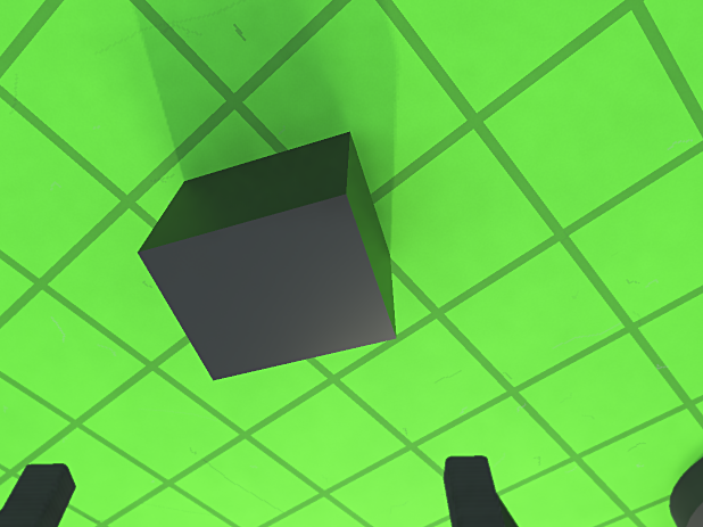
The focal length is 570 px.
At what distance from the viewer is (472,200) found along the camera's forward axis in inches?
8.08

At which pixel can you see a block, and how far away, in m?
[275,260], 0.161 m

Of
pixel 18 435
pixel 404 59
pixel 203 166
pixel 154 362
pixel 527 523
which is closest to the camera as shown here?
pixel 404 59

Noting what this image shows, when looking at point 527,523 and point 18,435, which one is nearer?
point 18,435

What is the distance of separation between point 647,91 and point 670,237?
0.058 metres

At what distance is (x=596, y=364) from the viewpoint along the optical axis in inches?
9.64

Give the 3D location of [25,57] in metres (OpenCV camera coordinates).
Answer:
(-0.104, -0.066, 0.182)

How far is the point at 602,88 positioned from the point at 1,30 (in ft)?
0.623

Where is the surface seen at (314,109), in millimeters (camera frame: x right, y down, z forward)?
(-12, -51, 189)

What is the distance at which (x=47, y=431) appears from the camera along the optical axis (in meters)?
0.274

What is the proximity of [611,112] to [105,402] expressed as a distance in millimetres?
241

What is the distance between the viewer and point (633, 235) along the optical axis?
0.211 m

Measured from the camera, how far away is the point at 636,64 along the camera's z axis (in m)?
0.179

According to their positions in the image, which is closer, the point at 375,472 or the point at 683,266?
the point at 683,266

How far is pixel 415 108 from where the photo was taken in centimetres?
18.8

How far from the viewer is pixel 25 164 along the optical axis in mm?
201

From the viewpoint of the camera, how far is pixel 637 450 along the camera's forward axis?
27.2 centimetres

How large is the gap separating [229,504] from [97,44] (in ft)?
0.757
